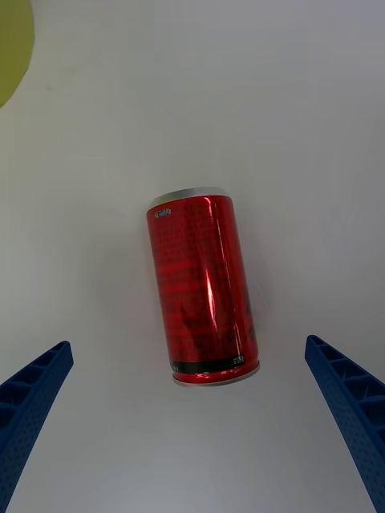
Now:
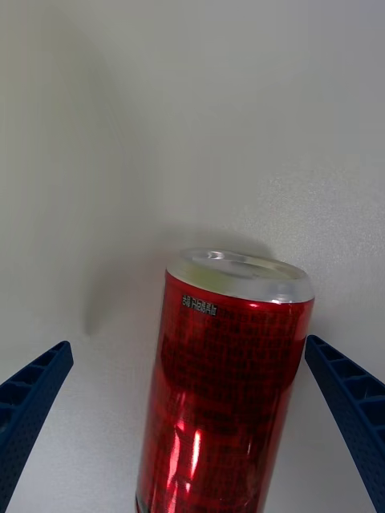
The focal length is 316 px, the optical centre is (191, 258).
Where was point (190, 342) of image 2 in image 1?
[164, 235]
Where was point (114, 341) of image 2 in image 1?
[134, 290]
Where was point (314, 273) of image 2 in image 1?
[241, 200]
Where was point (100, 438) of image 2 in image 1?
[145, 366]
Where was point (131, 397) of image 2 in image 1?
[156, 326]
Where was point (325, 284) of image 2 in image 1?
[250, 205]
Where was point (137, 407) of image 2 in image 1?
[162, 332]
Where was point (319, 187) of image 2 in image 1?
[223, 152]
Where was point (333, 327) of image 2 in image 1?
[267, 229]
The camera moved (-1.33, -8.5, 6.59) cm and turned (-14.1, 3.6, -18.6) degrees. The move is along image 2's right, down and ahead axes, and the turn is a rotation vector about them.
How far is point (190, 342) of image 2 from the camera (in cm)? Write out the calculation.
In image 1: (164, 235)
Lens distortion: small
Without the rotation = (164, 235) rotated by (14.1, -3.6, 18.6) degrees = (165, 143)
Disparity in y = 143 - 342 = -199 px
Pixels from centre = 143 - 258 = -115 px
Depth = (focal length * move down - pixels from centre * move ahead) / disparity = (316 * (-8.5) - (-115) * 6.59) / (-199) = (-2686 - (-757.85)) / (-199) = -1928.15 / (-199) = 9.7 cm
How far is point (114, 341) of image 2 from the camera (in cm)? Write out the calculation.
In image 1: (134, 290)
Lens distortion: small
Without the rotation = (134, 290) rotated by (14.1, -3.6, 18.6) degrees = (118, 189)
Disparity in y = 189 - 341 = -152 px
Pixels from centre = 189 - 258 = -69 px
Depth = (focal length * move down - pixels from centre * move ahead) / disparity = (316 * (-8.5) - (-69) * 6.59) / (-152) = (-2686 - (-454.71)) / (-152) = -2231.29 / (-152) = 14.7 cm
